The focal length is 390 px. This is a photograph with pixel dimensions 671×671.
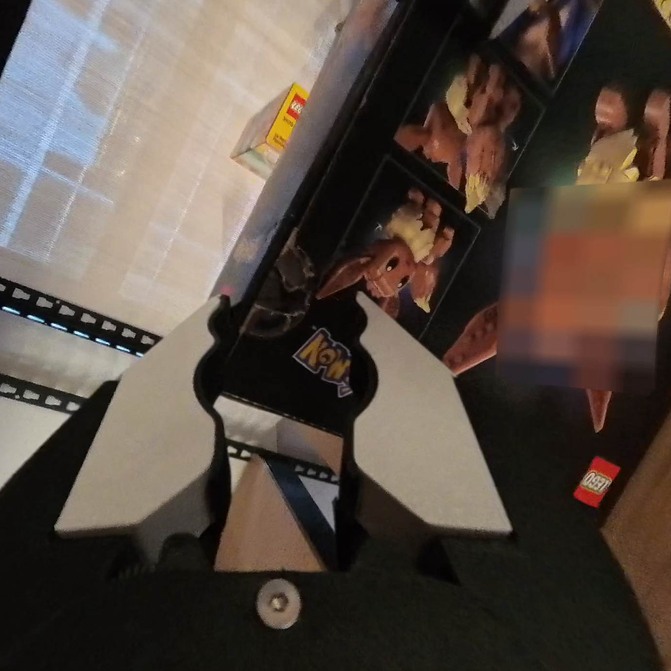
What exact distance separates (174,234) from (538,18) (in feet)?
1.76

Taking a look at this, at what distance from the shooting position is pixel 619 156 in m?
0.20

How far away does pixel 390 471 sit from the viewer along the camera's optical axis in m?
0.07

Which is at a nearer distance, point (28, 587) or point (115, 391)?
point (28, 587)

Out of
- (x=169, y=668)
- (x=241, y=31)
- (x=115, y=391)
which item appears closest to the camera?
(x=169, y=668)

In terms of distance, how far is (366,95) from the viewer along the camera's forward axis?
0.14 metres

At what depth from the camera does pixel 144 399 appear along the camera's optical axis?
8.3 cm

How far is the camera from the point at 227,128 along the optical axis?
1.922 feet

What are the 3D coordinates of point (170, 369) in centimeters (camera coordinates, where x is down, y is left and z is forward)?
(0.8, 4.2, 9.2)

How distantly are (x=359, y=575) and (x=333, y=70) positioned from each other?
0.19 m

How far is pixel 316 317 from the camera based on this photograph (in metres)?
0.15

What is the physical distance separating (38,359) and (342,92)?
603 mm

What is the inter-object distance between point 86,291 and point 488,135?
0.57 m

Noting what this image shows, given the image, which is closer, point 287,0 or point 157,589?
point 157,589

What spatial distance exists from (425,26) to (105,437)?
0.16 meters

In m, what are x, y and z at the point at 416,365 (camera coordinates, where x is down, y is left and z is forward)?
(0.007, -0.019, 0.100)

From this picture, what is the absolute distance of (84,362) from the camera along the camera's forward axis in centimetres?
56.2

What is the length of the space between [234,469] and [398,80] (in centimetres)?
70.6

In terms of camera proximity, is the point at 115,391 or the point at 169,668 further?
the point at 115,391

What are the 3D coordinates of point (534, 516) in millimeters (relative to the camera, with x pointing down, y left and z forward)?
(30, -32, 68)

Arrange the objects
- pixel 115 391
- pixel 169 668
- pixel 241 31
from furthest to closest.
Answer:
1. pixel 241 31
2. pixel 115 391
3. pixel 169 668

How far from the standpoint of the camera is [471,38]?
0.15 m

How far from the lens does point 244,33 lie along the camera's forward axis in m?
0.57
